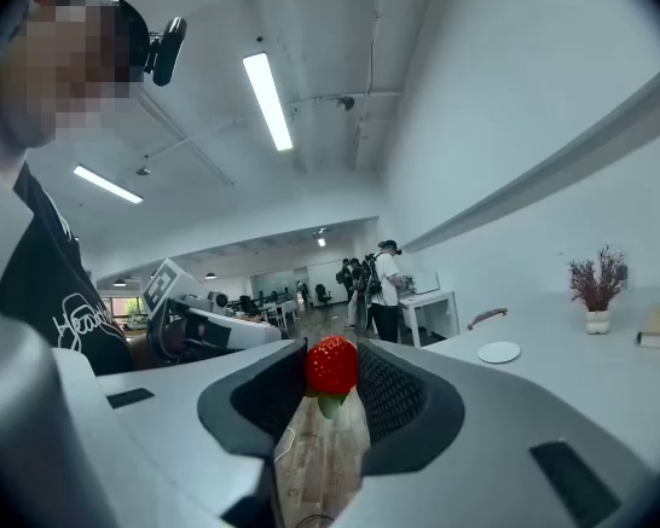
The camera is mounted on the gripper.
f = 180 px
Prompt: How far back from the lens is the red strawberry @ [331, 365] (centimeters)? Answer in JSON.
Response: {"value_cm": 10.6}

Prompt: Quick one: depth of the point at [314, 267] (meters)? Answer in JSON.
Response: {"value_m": 5.032}

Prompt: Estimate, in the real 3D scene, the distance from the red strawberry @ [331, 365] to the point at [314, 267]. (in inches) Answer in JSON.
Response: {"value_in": 194.6}

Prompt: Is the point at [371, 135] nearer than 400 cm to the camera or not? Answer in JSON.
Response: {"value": true}

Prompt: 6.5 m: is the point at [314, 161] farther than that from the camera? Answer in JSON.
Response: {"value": false}

